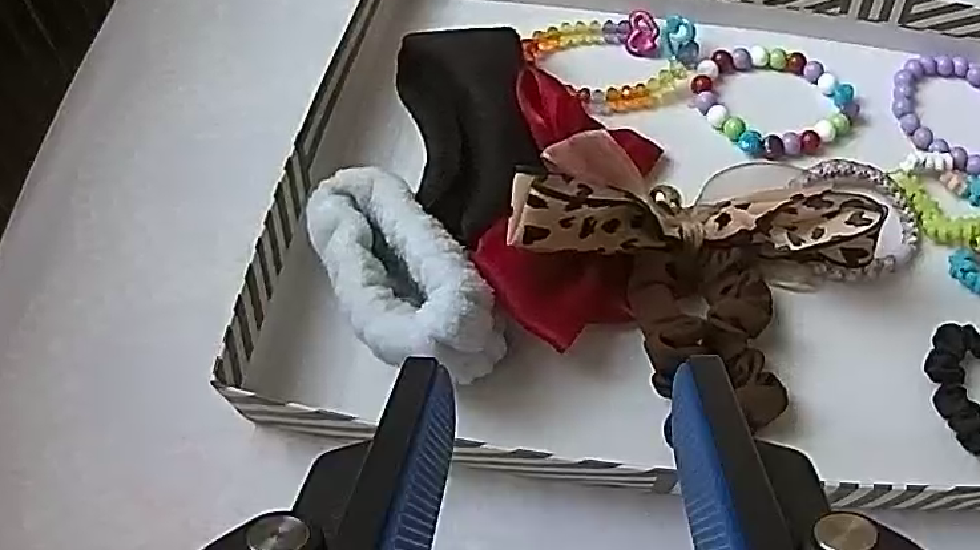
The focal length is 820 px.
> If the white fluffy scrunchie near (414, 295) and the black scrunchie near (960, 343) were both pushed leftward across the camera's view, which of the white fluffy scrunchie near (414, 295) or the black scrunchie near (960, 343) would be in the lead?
the white fluffy scrunchie
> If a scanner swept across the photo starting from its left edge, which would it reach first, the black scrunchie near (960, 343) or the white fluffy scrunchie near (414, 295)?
the white fluffy scrunchie
